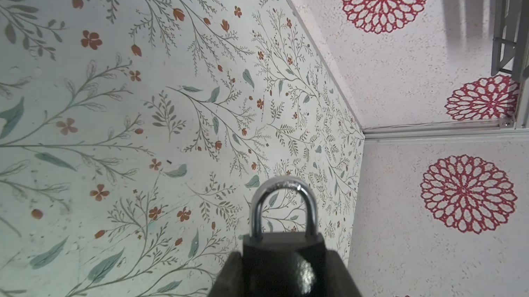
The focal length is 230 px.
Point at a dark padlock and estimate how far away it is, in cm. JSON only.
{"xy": [282, 257], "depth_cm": 8.3}
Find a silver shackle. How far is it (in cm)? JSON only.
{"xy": [285, 181], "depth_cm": 9.2}
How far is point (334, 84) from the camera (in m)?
0.650
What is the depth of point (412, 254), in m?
0.639
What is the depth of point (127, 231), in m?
0.240
